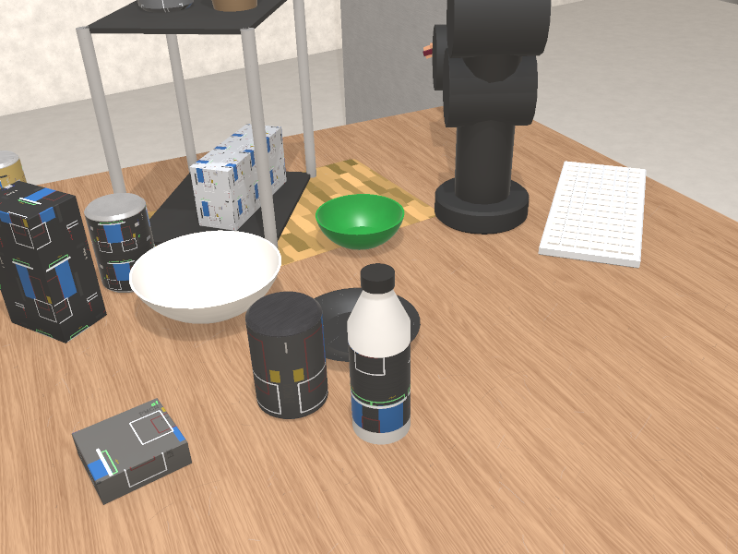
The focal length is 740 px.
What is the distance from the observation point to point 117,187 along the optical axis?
1.000m

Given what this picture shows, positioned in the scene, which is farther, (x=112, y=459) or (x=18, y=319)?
(x=18, y=319)

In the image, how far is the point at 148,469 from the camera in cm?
66.4

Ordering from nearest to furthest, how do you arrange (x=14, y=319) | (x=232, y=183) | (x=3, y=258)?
(x=3, y=258)
(x=14, y=319)
(x=232, y=183)

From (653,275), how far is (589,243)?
0.306 feet

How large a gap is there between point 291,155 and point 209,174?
0.310m

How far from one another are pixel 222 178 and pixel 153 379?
338mm

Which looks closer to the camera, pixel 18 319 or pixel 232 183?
pixel 18 319

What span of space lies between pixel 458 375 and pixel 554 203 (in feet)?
1.366

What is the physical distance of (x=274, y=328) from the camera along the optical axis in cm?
68.3

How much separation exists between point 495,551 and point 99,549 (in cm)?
32.7

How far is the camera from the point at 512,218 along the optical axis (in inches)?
41.14

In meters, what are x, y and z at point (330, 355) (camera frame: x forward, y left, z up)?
(0.799, 0.041, -0.086)

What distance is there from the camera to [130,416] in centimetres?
70.6

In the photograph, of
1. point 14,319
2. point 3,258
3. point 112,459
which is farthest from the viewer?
point 14,319

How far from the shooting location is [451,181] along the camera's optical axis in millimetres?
1123

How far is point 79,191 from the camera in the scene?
3.986 ft

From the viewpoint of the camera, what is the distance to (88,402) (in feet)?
2.524

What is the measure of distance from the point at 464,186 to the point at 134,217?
1.487 feet

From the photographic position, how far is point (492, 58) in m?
0.926

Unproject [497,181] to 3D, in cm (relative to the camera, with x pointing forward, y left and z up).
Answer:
(103.8, -18.1, 13.4)

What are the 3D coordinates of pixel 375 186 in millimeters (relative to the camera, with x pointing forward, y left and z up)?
(1197, -11, 146)
